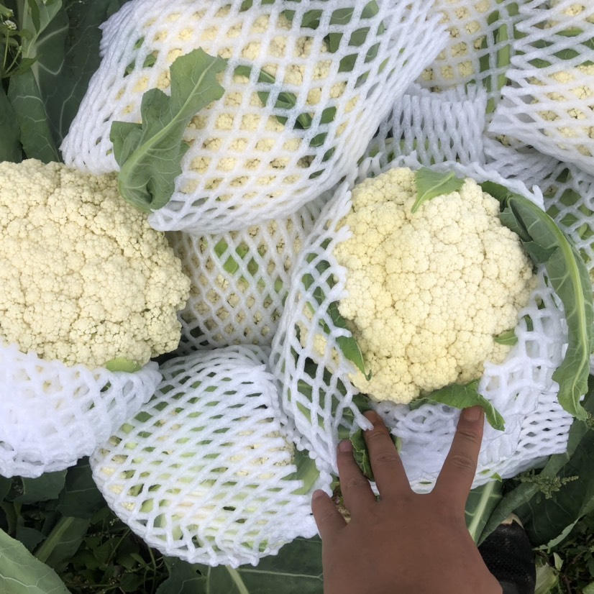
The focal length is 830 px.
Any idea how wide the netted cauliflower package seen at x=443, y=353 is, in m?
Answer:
0.211
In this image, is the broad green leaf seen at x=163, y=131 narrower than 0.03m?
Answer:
no
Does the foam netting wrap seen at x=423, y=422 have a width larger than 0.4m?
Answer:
no
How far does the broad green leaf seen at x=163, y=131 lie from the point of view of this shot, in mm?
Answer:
529
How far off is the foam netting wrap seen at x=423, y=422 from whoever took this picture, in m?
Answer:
0.589
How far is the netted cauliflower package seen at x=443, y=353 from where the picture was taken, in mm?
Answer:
557
